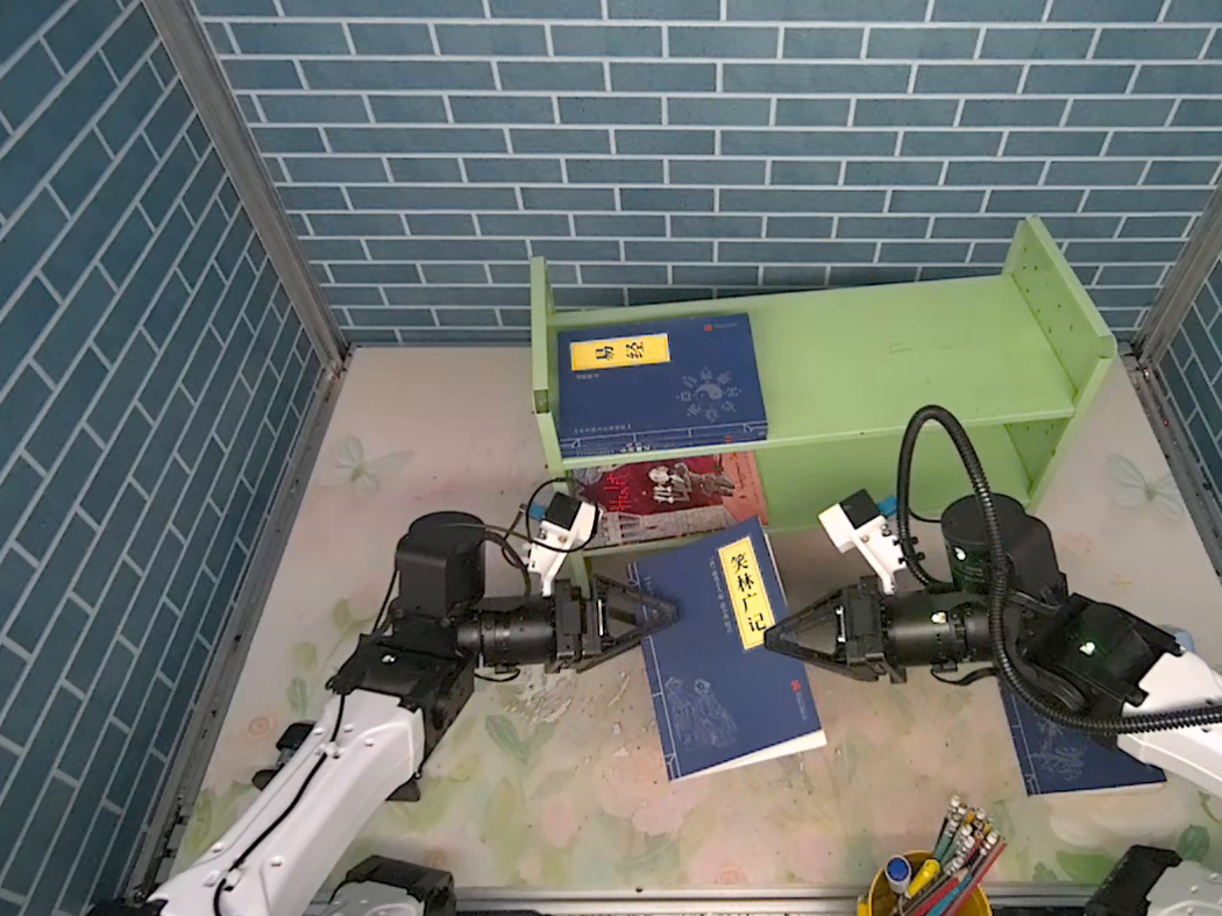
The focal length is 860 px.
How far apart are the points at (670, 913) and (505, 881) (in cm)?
15.7
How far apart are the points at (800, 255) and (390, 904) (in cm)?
86.5
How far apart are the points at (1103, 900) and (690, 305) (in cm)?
64.0
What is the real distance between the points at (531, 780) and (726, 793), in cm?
19.6
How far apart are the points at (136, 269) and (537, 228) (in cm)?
45.4
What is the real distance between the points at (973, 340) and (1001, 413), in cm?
9.8
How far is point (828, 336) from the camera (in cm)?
87.7
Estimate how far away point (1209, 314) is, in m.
1.152
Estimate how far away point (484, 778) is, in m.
0.858
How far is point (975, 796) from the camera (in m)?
0.852
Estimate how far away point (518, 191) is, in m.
1.090
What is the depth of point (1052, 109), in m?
1.000
